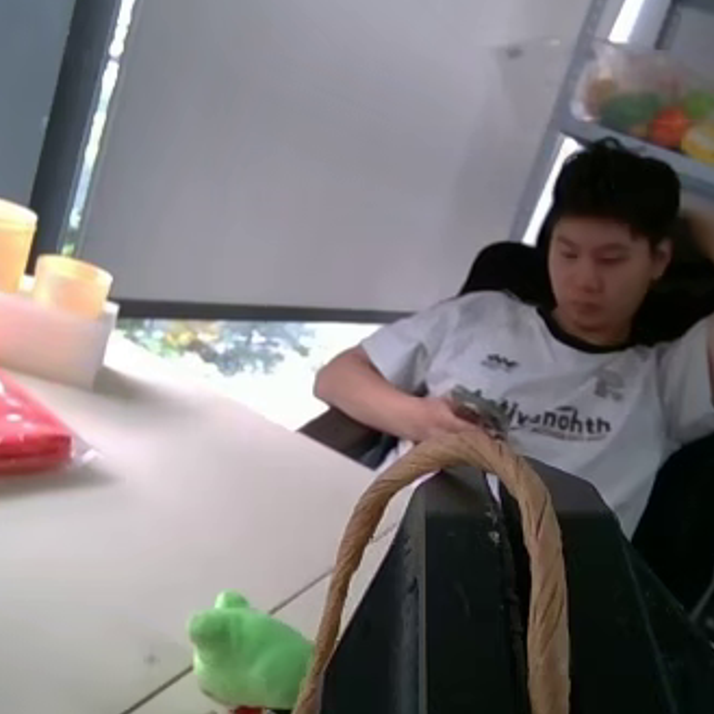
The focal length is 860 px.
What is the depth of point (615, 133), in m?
1.558
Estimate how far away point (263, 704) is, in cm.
37.5
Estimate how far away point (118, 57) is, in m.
0.972
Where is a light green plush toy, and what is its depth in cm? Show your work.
Pixel: (248, 654)
Edges: (217, 700), (270, 618)
Span in the image = sqrt((270 - 217)^2 + (700 - 618)^2) = 98 px
Real span ≈ 4.1 cm
Distance from the camera = focal length * real span / span in the image = 860 * 4.1 / 98 = 36.0 cm
